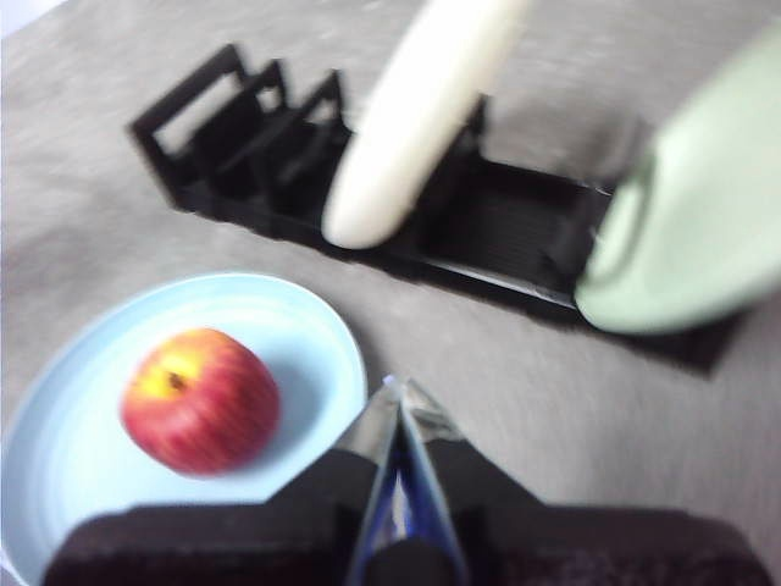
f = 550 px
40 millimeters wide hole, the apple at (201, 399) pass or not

no

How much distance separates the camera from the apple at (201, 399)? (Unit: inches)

approximately 9.9 inches

